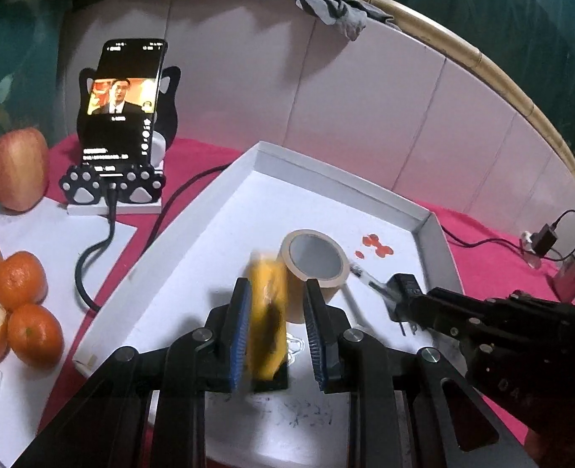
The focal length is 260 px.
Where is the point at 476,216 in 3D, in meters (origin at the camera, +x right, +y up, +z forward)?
(0.399, 0.032, 0.439)

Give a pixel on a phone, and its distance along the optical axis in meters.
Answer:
(124,106), 0.187 meters

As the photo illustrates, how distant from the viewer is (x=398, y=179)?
1.285 ft

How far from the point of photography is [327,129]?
0.34 m

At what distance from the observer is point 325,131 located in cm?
34.5

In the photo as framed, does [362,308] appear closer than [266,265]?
No

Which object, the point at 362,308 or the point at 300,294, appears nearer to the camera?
the point at 300,294

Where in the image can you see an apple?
(17, 169)

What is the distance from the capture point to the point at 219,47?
0.26m

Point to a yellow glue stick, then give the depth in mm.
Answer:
(267, 320), 116 mm

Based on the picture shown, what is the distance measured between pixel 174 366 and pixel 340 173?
291mm

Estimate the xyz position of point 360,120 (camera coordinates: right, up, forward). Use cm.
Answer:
(10.5, 15.9, 33.3)

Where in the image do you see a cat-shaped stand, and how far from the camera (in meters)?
(84,192), 0.176 meters

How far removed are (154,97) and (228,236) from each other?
0.15m

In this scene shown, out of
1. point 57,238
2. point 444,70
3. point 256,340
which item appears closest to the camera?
point 256,340

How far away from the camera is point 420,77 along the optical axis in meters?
0.28

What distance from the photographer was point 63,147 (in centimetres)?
25.1

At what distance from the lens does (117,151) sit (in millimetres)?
189

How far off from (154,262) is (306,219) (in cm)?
17.1

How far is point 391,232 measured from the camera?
1.022 feet

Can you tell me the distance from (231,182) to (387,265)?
188mm
